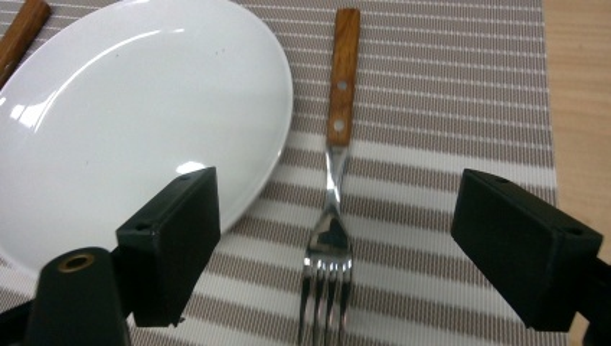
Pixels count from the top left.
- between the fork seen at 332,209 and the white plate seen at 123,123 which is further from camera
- The white plate.
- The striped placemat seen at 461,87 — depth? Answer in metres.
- 0.19 metres.
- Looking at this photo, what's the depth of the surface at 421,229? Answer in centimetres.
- 16 centimetres.
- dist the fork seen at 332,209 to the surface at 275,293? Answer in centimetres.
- 5 centimetres.
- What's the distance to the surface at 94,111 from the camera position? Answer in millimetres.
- 211 millimetres.
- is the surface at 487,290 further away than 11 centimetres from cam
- Yes.
